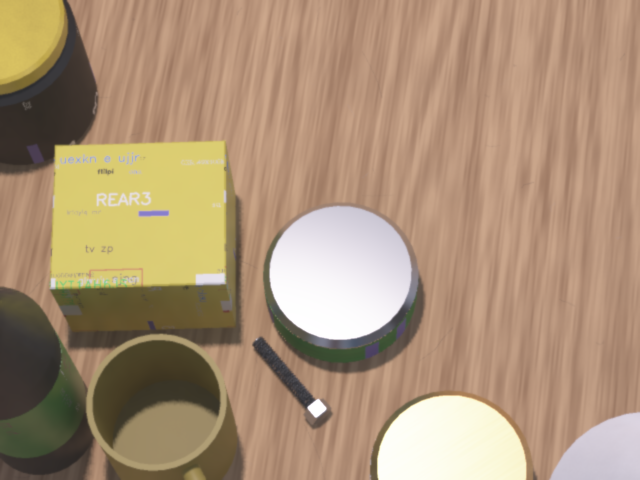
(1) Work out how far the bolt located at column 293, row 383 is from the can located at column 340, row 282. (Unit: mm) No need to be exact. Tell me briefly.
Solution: ~61 millimeters
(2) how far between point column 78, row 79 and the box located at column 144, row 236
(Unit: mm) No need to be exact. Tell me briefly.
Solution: 111 millimeters
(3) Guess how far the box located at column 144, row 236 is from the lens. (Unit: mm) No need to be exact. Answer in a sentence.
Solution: It's 850 millimeters away.
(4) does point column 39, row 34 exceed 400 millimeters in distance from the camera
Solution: yes
